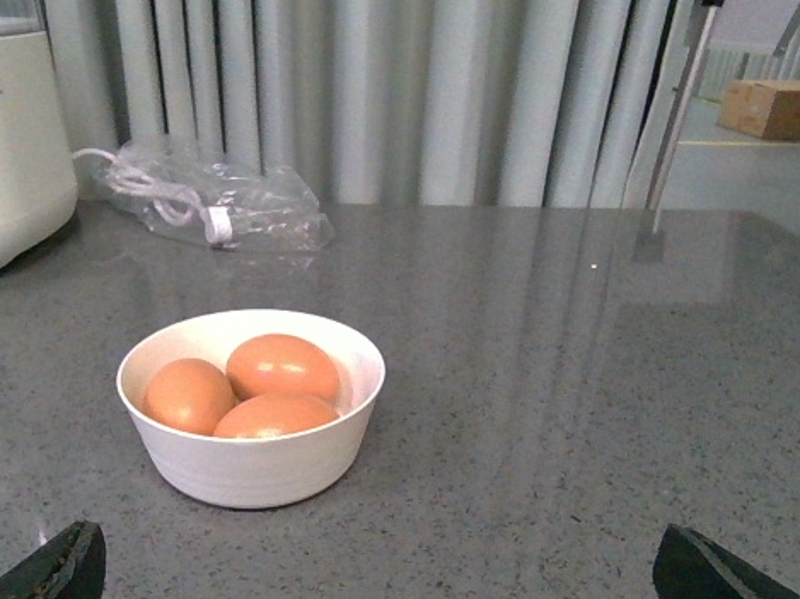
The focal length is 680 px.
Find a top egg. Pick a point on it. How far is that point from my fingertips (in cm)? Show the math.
Where the fingertips would meet: at (366, 545), depth ≈ 10.0 cm
Top egg: at (275, 362), depth ≈ 32.4 cm
Forward = object depth − fingertip depth = 32.4 − 10.0 = 22.4 cm
Right of the fingertips ≈ -2.6 cm
Down from the fingertips ≈ -3.7 cm
Straight-line distance = √(forward² + right² + down²) = √(22.4² + (-2.6)² + (-3.7)²) = 22.9 cm
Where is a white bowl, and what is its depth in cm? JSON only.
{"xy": [241, 473], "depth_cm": 26.9}
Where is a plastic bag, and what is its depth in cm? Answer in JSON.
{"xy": [197, 200], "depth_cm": 61.1}
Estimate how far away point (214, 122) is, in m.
0.676
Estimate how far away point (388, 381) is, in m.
0.387
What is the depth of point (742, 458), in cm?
32.6
